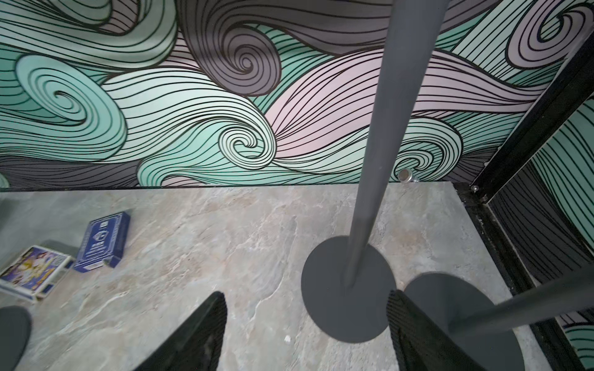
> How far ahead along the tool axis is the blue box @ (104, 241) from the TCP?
0.221m
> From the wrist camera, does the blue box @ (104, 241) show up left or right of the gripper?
left
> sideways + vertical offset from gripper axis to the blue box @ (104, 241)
left: 0.353m, down: 0.162m
